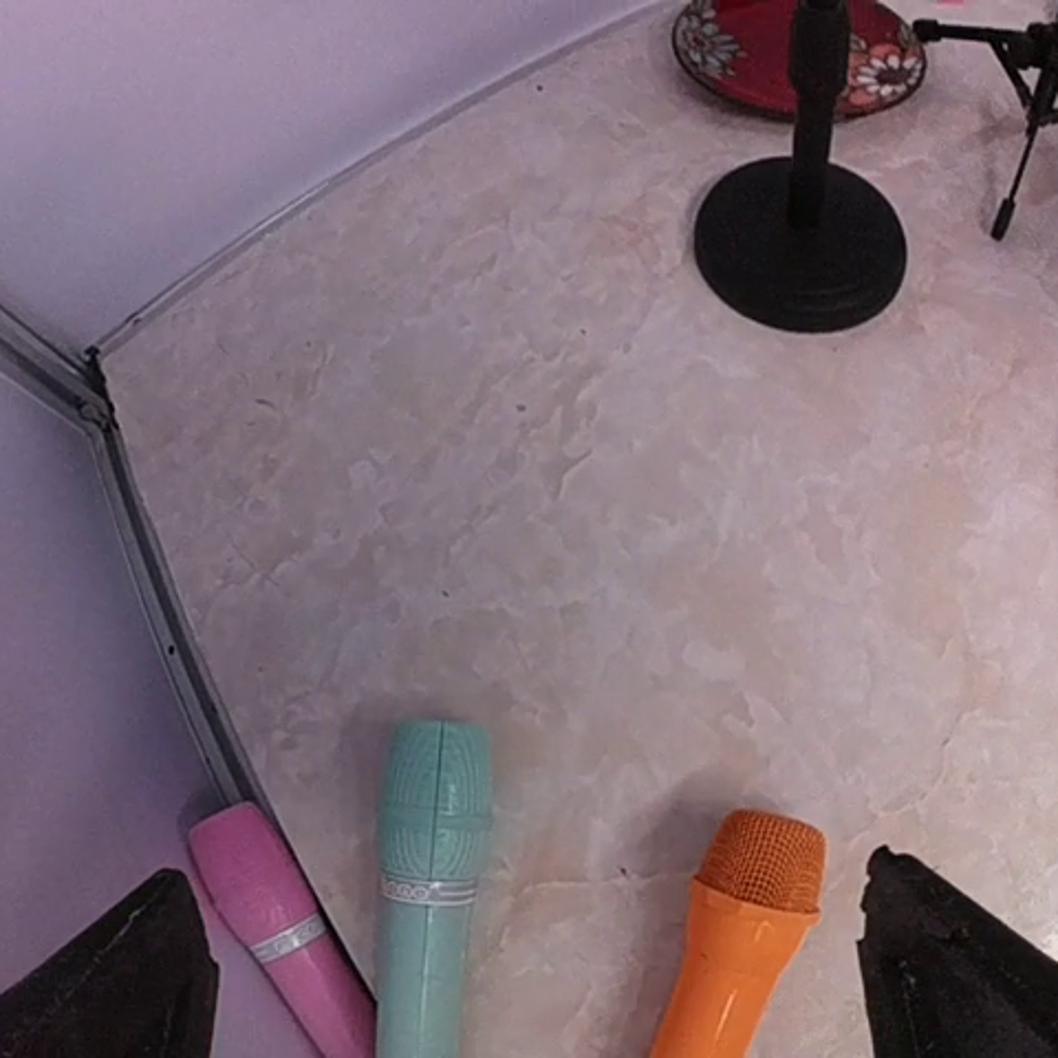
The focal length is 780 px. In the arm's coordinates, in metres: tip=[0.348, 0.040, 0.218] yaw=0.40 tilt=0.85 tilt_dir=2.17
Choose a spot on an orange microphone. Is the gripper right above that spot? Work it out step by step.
Orange microphone: at (754, 891)
Going straight down, the gripper lands at: (652, 847)
Offset right in the image ≈ 0.036 m
Offset up in the image ≈ -0.016 m
Image right, in the arm's axes = (cos(yaw), sin(yaw)) = (cos(0.40), sin(0.40)) = (0.921, 0.389)
Image up, in the arm's axes = (-sin(yaw), cos(yaw)) = (-0.389, 0.921)
Move = offset right * image right + offset up * image up = 0.036 * (0.921, 0.389) + (-0.016) * (-0.389, 0.921) = (0.039, -0.001) m
New position = tip + move = (0.348, 0.040) + (0.039, -0.001) = (0.387, 0.039) m
Length of the move = sqrt(0.039^2 + (-0.001)^2) = 0.039 m
Lined up (within 0.02 m)? 0.039 >= 0.02, so no
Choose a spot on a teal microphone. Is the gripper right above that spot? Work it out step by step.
Teal microphone: at (437, 792)
Going straight down, the gripper lands at: (652, 847)
Offset right in the image ≈ -0.075 m
Offset up in the image ≈ 0.023 m
Image right, in the arm's axes = (cos(yaw), sin(yaw)) = (cos(0.40), sin(0.40)) = (0.921, 0.389)
Image up, in the arm's axes = (-sin(yaw), cos(yaw)) = (-0.389, 0.921)
Move = offset right * image right + offset up * image up = -0.075 * (0.921, 0.389) + 0.023 * (-0.389, 0.921) = (-0.078, -0.008) m
New position = tip + move = (0.348, 0.040) + (-0.078, -0.008) = (0.270, 0.032) m
Length of the move = sqrt((-0.078)^2 + (-0.008)^2) = 0.078 m
Lined up (within 0.02 m)? 0.078 >= 0.02, so no
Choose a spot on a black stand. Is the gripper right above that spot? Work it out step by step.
Black stand: at (799, 243)
Going straight down, the gripper lands at: (652, 847)
Offset right in the image ≈ 0.096 m
Offset up in the image ≈ 0.265 m
Image right, in the arm's axes = (cos(yaw), sin(yaw)) = (cos(0.40), sin(0.40)) = (0.921, 0.389)
Image up, in the arm's axes = (-sin(yaw), cos(yaw)) = (-0.389, 0.921)
Move = offset right * image right + offset up * image up = 0.096 * (0.921, 0.389) + 0.265 * (-0.389, 0.921) = (-0.015, 0.281) m
New position = tip + move = (0.348, 0.040) + (-0.015, 0.281) = (0.333, 0.321) m
Length of the move = sqrt((-0.015)^2 + 0.281^2) = 0.281 m
Lined up (within 0.02 m)? 0.281 >= 0.02, so no
